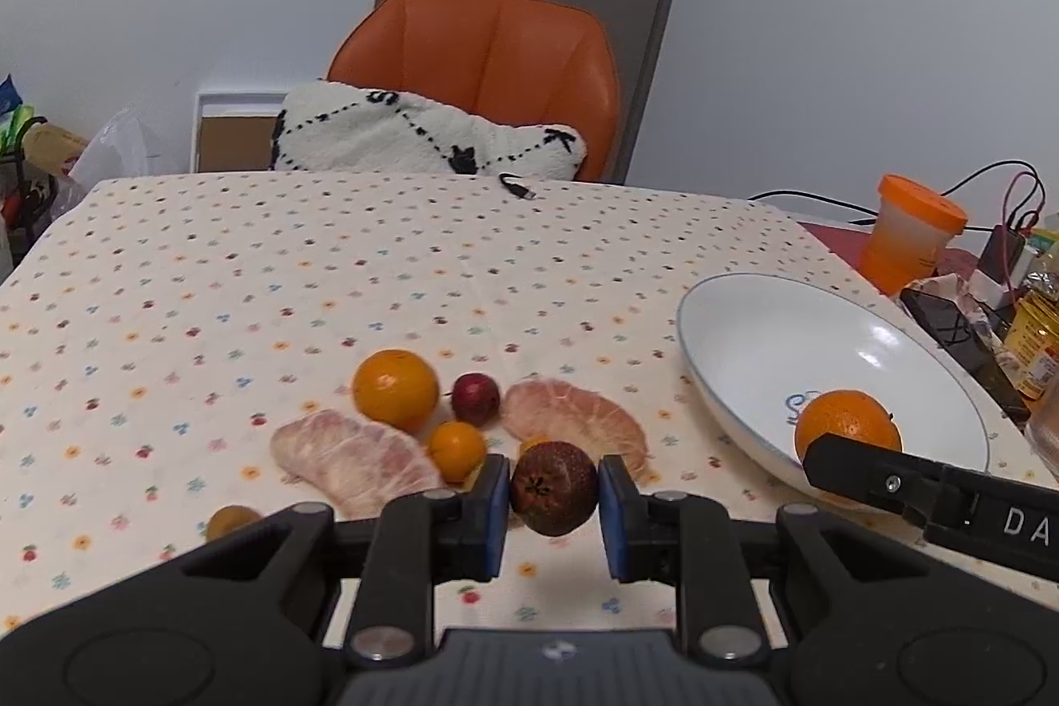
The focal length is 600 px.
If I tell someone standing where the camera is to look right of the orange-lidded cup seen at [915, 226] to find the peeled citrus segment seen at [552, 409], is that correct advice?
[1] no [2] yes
1
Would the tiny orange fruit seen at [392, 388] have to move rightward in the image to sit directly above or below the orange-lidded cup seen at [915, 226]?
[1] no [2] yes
2
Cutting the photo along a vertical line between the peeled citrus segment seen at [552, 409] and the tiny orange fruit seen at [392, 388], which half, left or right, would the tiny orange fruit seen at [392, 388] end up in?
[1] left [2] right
1
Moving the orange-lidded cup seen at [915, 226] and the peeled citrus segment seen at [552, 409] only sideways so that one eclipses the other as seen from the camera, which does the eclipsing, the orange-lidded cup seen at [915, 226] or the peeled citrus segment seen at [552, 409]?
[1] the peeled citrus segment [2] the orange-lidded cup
1
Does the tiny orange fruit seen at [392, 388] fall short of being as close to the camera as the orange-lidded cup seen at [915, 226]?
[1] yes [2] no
2
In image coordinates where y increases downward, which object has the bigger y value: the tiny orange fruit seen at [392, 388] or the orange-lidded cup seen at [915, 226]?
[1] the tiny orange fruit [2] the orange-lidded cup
1
